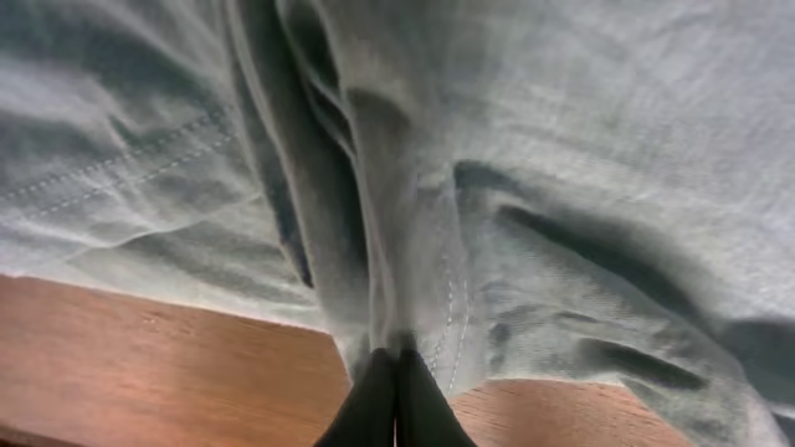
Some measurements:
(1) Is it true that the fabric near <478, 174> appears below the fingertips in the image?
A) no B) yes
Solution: A
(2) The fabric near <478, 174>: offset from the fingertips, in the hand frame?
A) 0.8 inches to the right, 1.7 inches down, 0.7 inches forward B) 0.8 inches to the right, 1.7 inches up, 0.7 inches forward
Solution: B
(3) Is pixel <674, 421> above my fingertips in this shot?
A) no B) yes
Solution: A
